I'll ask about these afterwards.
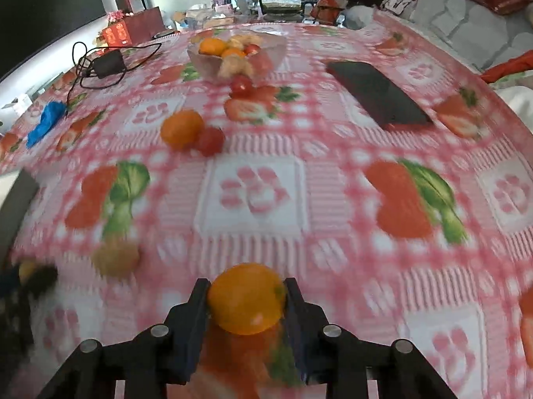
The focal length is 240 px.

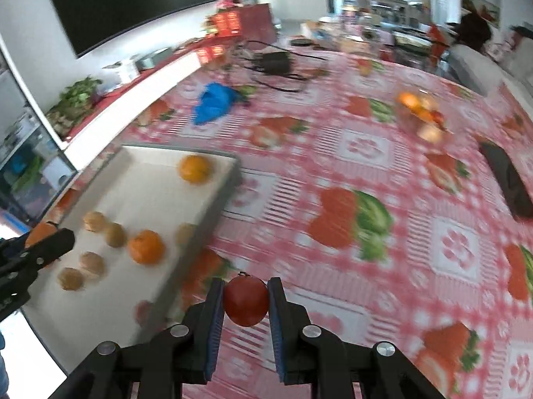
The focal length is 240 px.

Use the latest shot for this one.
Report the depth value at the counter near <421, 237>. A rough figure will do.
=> Approx. 20 centimeters.
